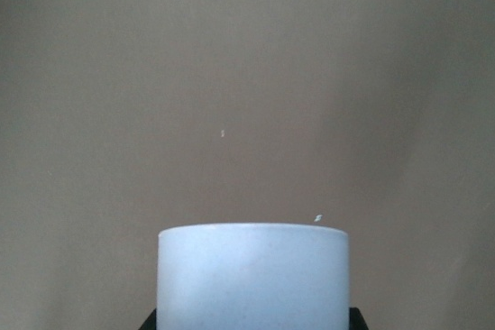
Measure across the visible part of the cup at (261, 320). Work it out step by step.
Actual size ≈ 6.6 cm
Edges: (157, 320), (347, 320)
Size in pixels = 347 − 157 = 190 px
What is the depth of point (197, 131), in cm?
41.2
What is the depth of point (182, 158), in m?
0.415
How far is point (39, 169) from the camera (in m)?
0.404
